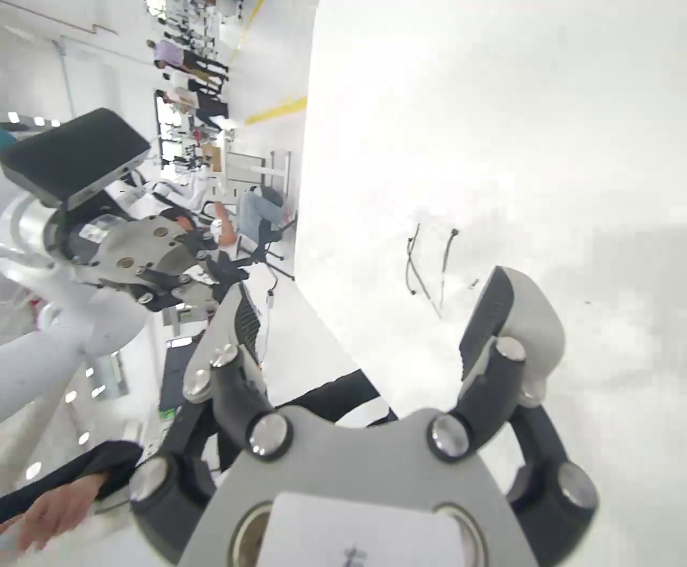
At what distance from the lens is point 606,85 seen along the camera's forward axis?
141 millimetres

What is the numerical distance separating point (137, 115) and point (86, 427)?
5843mm

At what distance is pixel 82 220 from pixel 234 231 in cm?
243.1

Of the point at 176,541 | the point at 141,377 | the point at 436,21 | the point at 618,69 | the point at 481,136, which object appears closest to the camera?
the point at 176,541

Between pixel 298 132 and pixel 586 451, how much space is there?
286.4cm

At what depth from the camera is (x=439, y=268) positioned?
245mm

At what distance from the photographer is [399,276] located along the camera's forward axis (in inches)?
11.59

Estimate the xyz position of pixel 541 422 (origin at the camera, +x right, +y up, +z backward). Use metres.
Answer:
(0.053, -0.047, -0.071)

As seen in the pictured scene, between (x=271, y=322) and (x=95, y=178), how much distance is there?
12.584 ft

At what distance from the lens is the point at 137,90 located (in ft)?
15.930

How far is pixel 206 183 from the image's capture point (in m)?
2.523

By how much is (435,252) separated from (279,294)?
331.1 cm

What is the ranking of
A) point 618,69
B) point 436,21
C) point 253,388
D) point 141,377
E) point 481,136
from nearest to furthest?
1. point 253,388
2. point 618,69
3. point 481,136
4. point 436,21
5. point 141,377

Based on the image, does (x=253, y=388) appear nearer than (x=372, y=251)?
Yes

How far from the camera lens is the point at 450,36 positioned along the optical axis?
0.755 feet

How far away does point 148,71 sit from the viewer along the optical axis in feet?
15.874

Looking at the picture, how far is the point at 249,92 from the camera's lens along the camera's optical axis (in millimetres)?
3930

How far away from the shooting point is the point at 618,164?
13.8 centimetres

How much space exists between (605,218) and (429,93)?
0.201 metres

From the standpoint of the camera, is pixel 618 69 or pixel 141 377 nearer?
pixel 618 69

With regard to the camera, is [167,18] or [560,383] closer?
[560,383]

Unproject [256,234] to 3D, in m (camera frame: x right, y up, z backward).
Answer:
(-1.078, 0.306, -2.391)

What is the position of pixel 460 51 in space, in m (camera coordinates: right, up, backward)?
(0.090, 0.198, -0.221)
